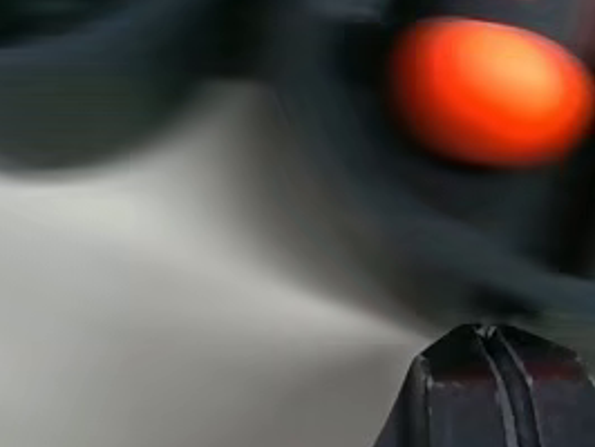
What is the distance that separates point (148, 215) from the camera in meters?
0.117

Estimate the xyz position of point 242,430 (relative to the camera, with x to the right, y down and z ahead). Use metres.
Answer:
(-0.006, 0.024, 0.104)

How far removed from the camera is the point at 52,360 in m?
0.110

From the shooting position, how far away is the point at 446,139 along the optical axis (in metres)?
0.105

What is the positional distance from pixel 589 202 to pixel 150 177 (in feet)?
0.183

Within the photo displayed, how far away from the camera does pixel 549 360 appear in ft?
0.273

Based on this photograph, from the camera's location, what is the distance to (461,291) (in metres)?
0.102

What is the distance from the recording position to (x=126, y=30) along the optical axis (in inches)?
4.38

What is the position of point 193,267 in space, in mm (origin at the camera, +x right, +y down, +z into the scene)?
(-13, 6, 113)

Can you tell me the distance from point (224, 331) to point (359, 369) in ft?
0.056

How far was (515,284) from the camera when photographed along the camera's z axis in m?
0.097

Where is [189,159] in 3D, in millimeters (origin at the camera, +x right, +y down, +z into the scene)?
(-14, -8, 120)

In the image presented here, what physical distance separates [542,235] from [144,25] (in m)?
0.053

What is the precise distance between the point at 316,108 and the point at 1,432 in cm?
5.3

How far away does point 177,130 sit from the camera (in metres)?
0.123

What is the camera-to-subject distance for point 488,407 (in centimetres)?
7.3
